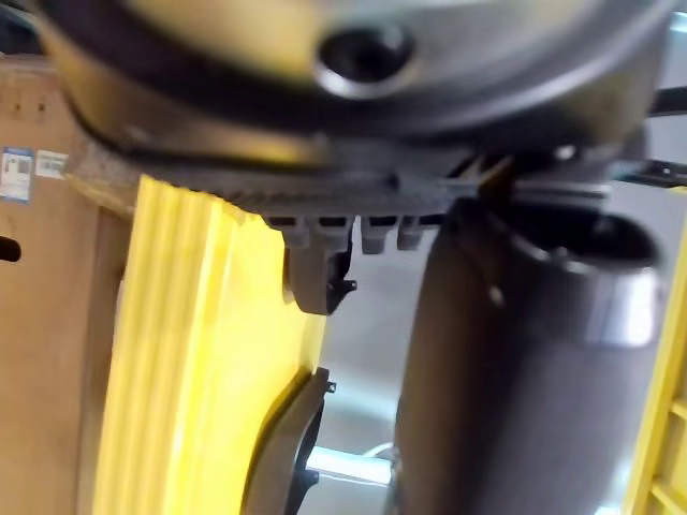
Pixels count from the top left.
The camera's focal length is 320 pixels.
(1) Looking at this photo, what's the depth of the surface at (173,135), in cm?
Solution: 5
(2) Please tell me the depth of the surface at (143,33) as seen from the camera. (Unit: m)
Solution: 0.04
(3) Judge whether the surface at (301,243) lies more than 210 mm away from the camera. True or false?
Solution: false
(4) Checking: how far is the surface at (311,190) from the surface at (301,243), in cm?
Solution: 5
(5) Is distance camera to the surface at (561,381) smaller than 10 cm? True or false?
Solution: true
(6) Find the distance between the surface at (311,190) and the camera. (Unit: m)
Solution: 0.06
